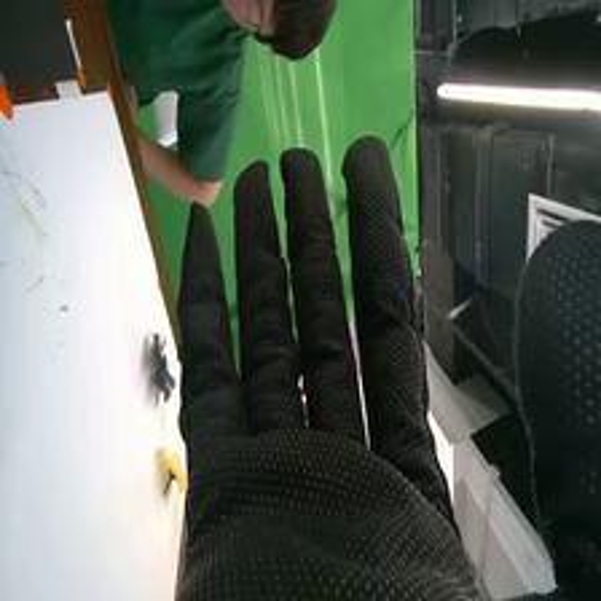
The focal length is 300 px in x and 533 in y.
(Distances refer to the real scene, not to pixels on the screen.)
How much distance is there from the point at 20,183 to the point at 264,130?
1160 mm

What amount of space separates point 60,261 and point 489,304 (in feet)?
9.967

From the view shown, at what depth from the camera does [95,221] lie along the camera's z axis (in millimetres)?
282

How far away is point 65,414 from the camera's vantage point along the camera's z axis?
8.05 inches

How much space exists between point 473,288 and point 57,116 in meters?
3.089

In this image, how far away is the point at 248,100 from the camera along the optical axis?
125.7 centimetres

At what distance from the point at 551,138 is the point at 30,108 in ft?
7.660

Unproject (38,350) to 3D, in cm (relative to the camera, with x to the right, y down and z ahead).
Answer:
(-16.9, 1.9, 19.2)

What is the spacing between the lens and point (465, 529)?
291.4 centimetres

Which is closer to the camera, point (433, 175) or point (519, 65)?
point (519, 65)

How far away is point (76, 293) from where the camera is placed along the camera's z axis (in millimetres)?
238

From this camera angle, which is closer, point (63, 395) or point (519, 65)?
point (63, 395)

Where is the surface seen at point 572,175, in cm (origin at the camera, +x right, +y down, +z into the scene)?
(154.0, -39.5, 171.8)

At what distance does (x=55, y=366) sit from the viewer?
202 millimetres

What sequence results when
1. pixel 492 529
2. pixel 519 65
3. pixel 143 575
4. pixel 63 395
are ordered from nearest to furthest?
pixel 63 395, pixel 143 575, pixel 519 65, pixel 492 529

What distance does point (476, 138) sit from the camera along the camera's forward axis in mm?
2250

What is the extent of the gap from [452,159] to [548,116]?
0.759 m

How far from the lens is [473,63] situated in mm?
2146

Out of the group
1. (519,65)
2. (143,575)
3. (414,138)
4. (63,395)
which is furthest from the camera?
(519,65)

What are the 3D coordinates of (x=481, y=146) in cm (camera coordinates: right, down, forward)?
(131.4, -63.3, 222.2)

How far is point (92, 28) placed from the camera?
1.126ft

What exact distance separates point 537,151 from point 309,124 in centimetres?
152.7

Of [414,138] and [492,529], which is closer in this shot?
[414,138]
